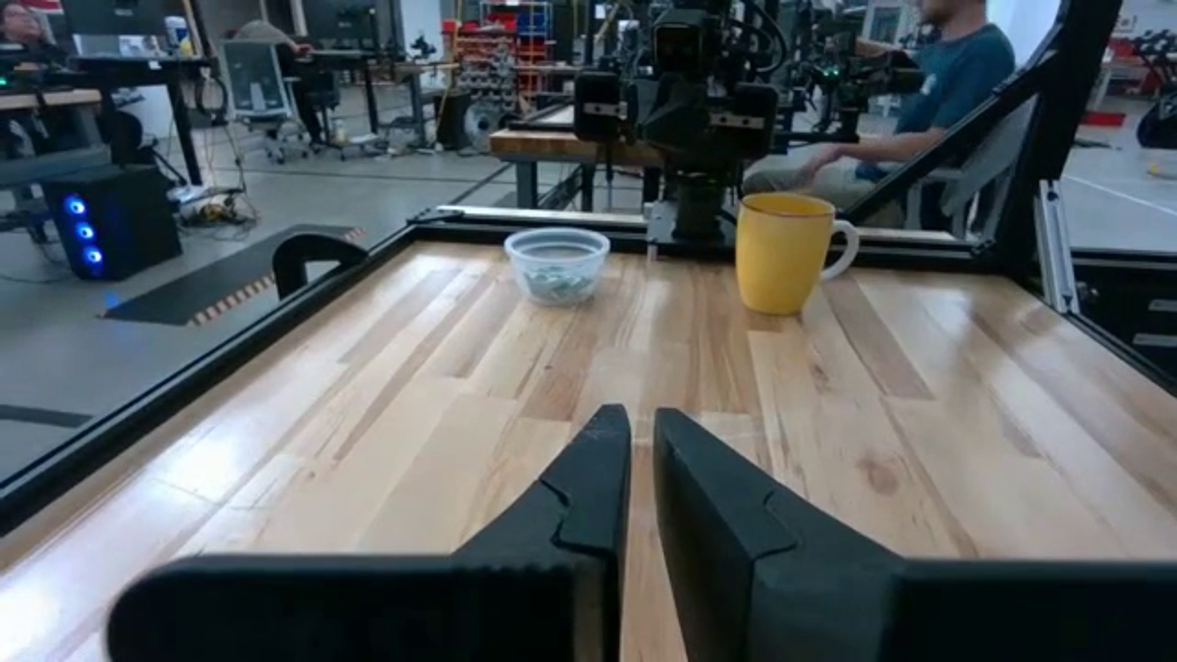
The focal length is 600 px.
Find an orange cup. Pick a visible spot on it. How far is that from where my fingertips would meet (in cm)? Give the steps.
Where the fingertips would meet: at (648, 440), depth ≈ 11.0 cm
Orange cup: at (784, 252), depth ≈ 54.3 cm
Ahead = object depth - fingertip depth = 54.3 - 11.0 = 43.3 cm
Right of the fingertips ≈ 16.4 cm
Down from the fingertips ≈ -9.5 cm
Straight-line distance = sqrt(ahead^2 + right^2 + down^2) = sqrt(43.3^2 + 16.4^2 + (-9.5)^2) = 47.3 cm
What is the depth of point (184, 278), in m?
2.939
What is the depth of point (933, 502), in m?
0.342
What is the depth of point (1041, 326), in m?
0.566
